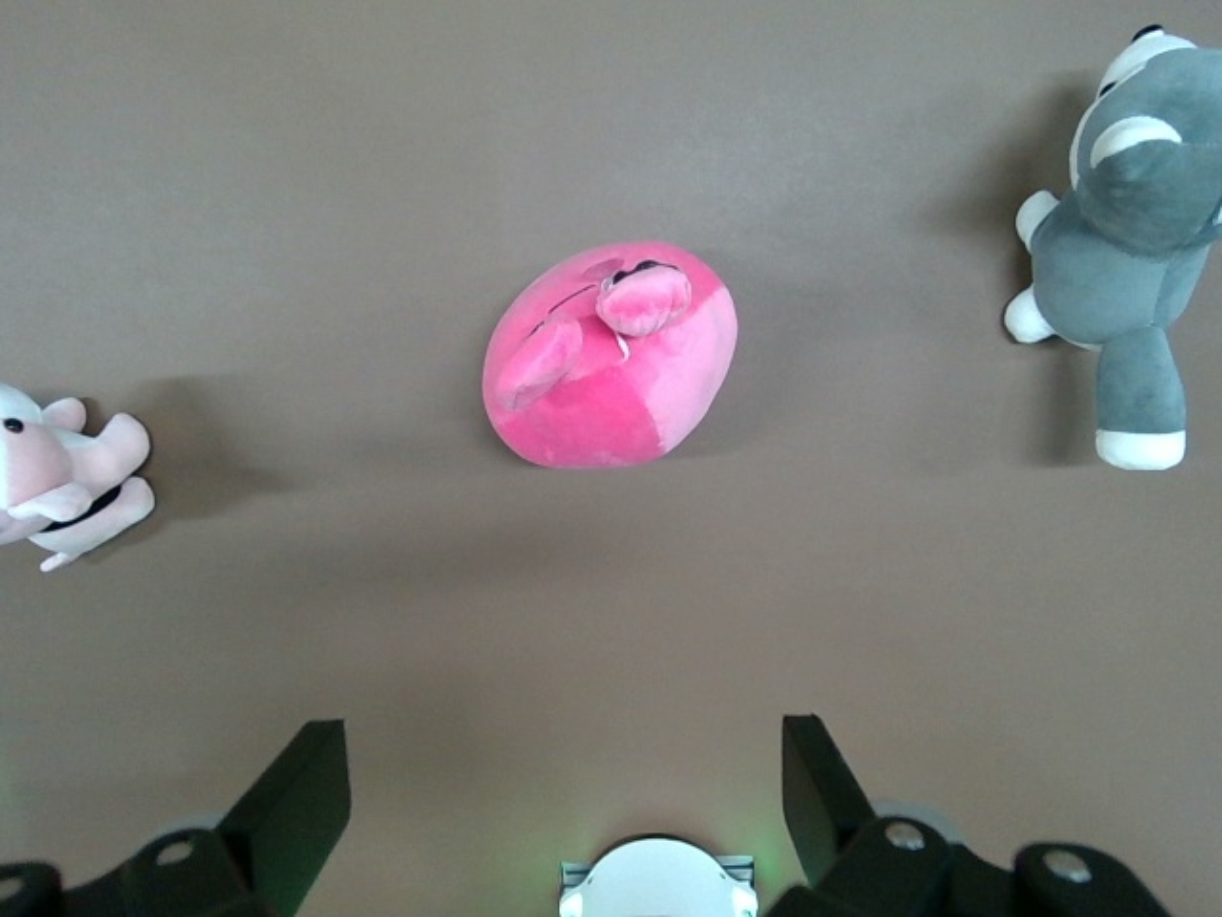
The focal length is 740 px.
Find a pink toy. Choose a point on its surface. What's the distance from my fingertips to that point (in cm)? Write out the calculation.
Where the fingertips would meet: pixel (566, 730), depth ≈ 16.4 cm
Pink toy: pixel (608, 354), depth ≈ 43.7 cm
Ahead = object depth - fingertip depth = 43.7 - 16.4 = 27.3 cm
Right of the fingertips ≈ 0.6 cm
Down from the fingertips ≈ -12.3 cm
Straight-line distance = sqrt(ahead^2 + right^2 + down^2) = sqrt(27.3^2 + 0.6^2 + (-12.3)^2) = 29.9 cm
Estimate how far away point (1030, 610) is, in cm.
63.2
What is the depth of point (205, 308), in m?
0.595
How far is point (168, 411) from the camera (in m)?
0.615
